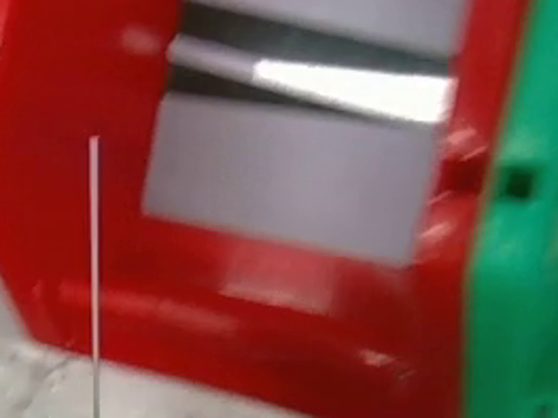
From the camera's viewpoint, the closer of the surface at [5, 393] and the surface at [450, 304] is the surface at [450, 304].
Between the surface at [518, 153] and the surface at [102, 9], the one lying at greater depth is the surface at [102, 9].
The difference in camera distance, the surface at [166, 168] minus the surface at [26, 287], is 3.7 cm.
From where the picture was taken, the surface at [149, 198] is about 27.3 cm away.
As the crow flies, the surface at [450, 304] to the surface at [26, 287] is 11.4 cm.
